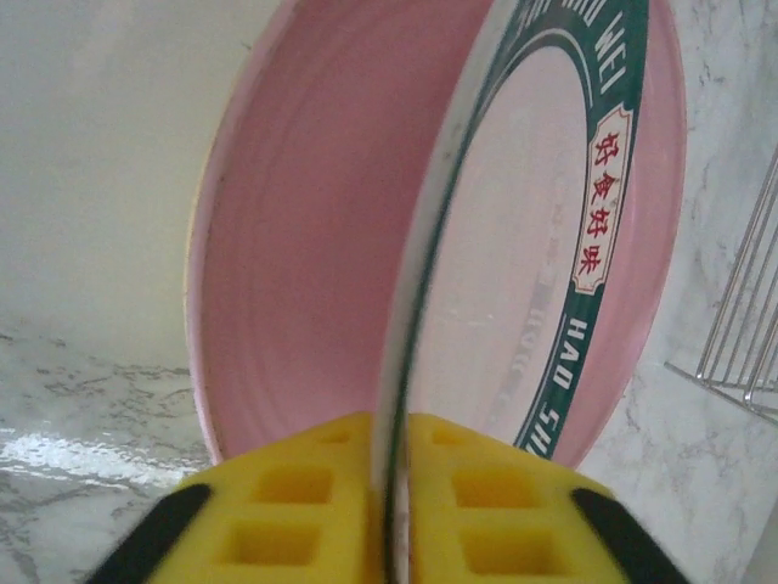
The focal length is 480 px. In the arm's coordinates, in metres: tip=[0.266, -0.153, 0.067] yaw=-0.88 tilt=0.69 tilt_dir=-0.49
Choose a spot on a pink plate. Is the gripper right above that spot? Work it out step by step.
Pink plate: pixel (305, 243)
Going straight down, the gripper lands at: (290, 359)
Offset right in the picture ≈ 0.007 m
Offset up in the picture ≈ 0.032 m
Picture right, in the arm's axes = (cos(yaw), sin(yaw)) = (cos(-0.88), sin(-0.88)) = (0.637, -0.771)
Picture up, in the arm's axes = (-sin(yaw), cos(yaw)) = (0.771, 0.637)
Move = offset right × picture right + offset up × picture up = 0.007 × (0.637, -0.771) + 0.032 × (0.771, 0.637) = (0.029, 0.015) m
Target = tip + move = (0.266, -0.153) + (0.029, 0.015) = (0.295, -0.138) m
Distance to move = √(0.029² + 0.015²) = 0.033 m
Lined up (within 0.02 m)? 0.033 ≥ 0.02, so no
